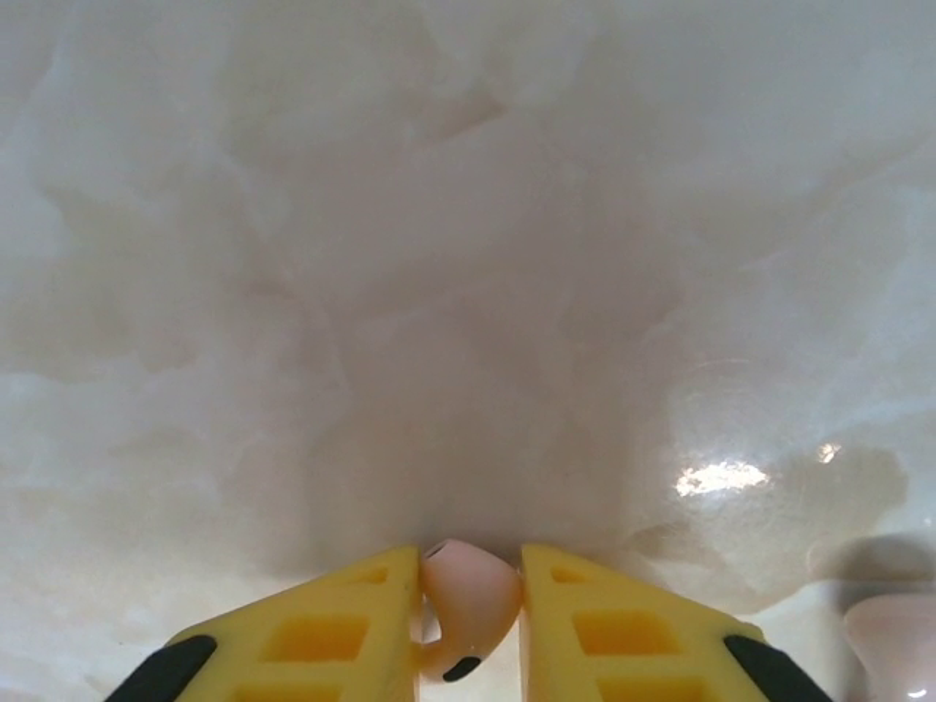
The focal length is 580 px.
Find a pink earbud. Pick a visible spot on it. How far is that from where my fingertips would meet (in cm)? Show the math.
Where the fingertips would meet: pixel (472, 574), depth: about 9.3 cm
Pink earbud: pixel (473, 588), depth: about 8.4 cm
Ahead = object depth - fingertip depth = 8.4 - 9.3 = -0.9 cm
Right of the fingertips: about 0.0 cm
Down from the fingertips: about -0.1 cm
Total distance = sqrt(ahead^2 + right^2 + down^2) = sqrt((-0.9)^2 + 0.0^2 + (-0.1)^2) = 0.9 cm
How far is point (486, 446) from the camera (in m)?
0.087
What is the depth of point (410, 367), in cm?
8.4
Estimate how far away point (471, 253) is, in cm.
7.8
